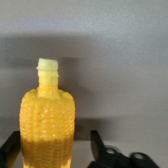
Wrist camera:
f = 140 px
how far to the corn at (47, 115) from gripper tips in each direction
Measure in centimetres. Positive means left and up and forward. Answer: [0.4, 4.1, -5.0]
